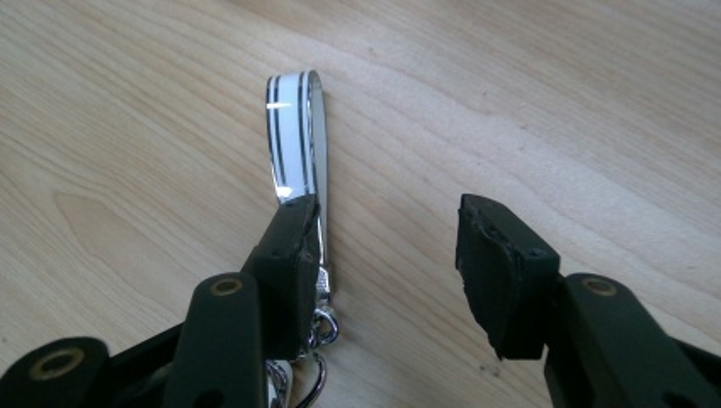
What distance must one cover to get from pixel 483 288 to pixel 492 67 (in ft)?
0.305

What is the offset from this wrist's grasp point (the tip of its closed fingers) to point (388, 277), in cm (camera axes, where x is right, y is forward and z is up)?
(0.2, 3.1, -2.2)

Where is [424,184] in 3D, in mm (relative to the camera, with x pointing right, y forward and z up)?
(25, 142, 7)

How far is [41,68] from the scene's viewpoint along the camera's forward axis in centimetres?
17.3

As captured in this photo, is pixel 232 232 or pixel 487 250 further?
pixel 232 232

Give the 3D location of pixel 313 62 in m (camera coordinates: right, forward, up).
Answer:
(-0.019, 0.151, 0.058)

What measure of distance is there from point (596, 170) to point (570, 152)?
0.011 meters

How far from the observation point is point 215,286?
0.069 metres

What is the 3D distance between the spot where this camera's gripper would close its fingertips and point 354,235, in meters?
0.036

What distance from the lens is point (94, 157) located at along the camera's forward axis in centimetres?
16.7

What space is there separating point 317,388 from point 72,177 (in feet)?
0.478

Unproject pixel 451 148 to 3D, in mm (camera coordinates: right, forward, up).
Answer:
(35, 141, 21)

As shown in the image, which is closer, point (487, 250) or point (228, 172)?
point (487, 250)

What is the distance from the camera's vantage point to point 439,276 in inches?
5.53

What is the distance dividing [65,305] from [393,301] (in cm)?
14.9

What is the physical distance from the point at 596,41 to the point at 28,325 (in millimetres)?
268

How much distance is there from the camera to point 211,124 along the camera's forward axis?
158mm

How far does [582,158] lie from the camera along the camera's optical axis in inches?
5.25

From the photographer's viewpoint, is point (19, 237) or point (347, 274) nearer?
point (347, 274)

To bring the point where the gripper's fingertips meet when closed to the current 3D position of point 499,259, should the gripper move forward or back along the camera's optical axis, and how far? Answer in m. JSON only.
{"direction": "back", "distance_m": 0.036}

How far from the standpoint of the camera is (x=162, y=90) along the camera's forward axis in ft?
0.532

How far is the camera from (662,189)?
0.423 feet

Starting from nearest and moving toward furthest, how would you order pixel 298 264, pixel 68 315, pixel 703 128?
pixel 298 264 < pixel 703 128 < pixel 68 315

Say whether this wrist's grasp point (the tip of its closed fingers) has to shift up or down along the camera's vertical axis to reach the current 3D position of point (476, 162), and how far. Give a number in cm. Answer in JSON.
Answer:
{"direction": "up", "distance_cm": 2.2}

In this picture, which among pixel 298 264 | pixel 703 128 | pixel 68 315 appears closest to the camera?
pixel 298 264

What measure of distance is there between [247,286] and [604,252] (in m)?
0.125

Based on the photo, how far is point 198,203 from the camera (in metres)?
0.158
